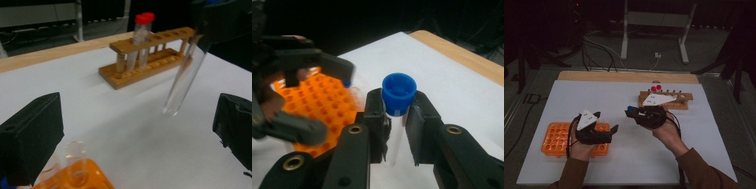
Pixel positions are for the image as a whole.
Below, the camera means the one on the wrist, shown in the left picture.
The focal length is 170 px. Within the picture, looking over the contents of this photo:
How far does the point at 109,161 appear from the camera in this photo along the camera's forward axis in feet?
0.748

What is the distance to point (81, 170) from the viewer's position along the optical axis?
138mm

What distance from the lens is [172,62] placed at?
1.412 feet

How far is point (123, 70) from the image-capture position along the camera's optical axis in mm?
370

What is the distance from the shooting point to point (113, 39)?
0.578 meters

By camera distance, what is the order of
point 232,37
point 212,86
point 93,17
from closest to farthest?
point 232,37, point 212,86, point 93,17

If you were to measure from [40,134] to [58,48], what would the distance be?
46.9cm

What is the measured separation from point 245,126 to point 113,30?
2379mm

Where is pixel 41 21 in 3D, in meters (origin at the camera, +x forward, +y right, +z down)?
(1.551, -0.781, -0.672)

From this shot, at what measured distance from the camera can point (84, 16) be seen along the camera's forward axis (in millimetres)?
2242

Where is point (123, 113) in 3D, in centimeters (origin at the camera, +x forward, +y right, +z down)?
(29.7, -0.4, 3.3)

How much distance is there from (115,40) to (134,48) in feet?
0.939

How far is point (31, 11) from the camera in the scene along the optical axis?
56.91 inches

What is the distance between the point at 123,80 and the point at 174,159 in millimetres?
174

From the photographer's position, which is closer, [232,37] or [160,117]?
[232,37]

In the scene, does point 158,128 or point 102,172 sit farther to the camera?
point 158,128

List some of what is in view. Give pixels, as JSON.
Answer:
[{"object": "glass tube", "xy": [75, 157]}]

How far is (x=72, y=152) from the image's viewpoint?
0.124 meters
